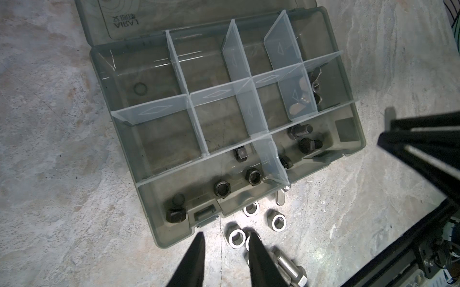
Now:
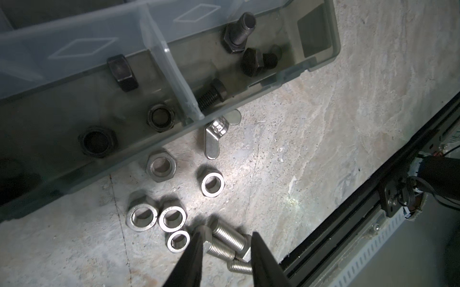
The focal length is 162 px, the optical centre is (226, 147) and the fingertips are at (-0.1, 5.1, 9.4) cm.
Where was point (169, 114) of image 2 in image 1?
[260, 176]
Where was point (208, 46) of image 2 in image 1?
[279, 135]
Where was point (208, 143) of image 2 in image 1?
[279, 195]
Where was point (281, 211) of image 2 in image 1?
[324, 252]
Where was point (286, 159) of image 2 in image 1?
[328, 210]
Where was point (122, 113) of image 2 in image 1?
[231, 172]
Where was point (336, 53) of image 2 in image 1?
[363, 145]
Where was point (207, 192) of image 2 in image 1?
[275, 228]
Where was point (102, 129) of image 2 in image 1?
[227, 183]
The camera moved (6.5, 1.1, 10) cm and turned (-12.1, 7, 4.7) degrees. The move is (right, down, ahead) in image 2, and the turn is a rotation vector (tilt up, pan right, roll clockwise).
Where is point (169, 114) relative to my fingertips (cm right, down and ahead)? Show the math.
Same point in image 1: (260, 176)
Lens distortion: small
With the camera's turn undone = (260, 176) rotated by (12.1, -7, -4.7) degrees = (240, 139)
Parallax in x = 240 − 169 = 71 px
Pixels from centre = 240 − 226 = 14 px
Depth = (focal length × move right − pixels from centre × move ahead) ÷ parallax = (162 × 6.5 − 14 × 10) ÷ 71 = (1053 − 140) ÷ 71 = 913 ÷ 71 = 12.9 cm
Right of the camera ≈ -4.5 cm
Down from the camera ≈ -2.4 cm
Offset = (right, down, depth) − fingertips = (-4.5, -2.4, 12.9) − (-0.1, 5.1, 9.4) = (-4.4, -7.5, 3.5) cm
Would closing now pinch that exact spot? no
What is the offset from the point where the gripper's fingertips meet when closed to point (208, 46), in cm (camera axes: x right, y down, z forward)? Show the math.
Same point in image 1: (279, 135)
Lens distortion: small, but non-square pixels can throw off triangulation
Depth by eye ≈ 14.9 cm
Right of the camera ≈ -1.7 cm
Down from the camera ≈ -8.7 cm
Offset = (right, down, depth) − fingertips = (-1.7, -8.7, 14.9) − (-0.1, 5.1, 9.4) = (-1.6, -13.8, 5.5) cm
Would closing now pinch that exact spot? no
